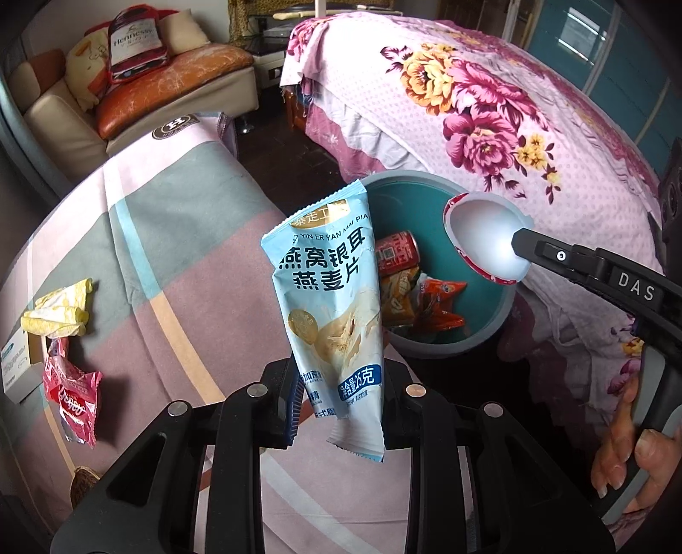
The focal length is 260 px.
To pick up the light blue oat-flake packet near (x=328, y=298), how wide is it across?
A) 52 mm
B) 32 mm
B)
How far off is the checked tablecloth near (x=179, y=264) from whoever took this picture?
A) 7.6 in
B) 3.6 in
A)
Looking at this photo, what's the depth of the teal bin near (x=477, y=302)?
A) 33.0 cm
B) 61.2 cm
A)
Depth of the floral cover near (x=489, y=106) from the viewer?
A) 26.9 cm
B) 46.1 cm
A)
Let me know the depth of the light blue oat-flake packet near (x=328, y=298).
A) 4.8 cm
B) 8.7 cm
B)
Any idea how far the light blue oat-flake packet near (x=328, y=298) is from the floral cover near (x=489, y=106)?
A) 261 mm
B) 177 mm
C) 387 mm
C)
